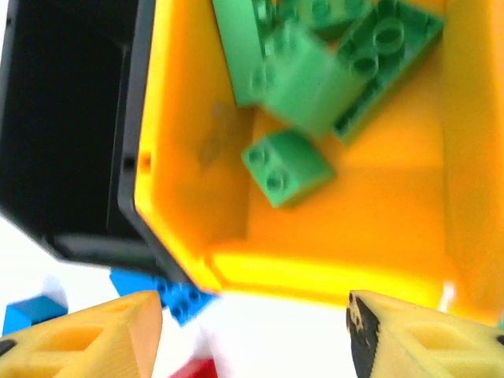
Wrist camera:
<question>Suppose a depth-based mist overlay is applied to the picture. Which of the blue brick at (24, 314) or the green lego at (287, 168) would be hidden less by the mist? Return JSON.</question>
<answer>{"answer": "the green lego"}</answer>
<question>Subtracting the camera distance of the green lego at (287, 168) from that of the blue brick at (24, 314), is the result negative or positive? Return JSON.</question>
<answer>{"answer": "positive"}</answer>
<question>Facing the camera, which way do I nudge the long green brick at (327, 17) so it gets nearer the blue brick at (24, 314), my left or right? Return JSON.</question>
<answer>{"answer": "right"}</answer>
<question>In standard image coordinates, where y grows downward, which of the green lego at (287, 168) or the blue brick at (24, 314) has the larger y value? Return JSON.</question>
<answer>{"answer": "the blue brick"}</answer>
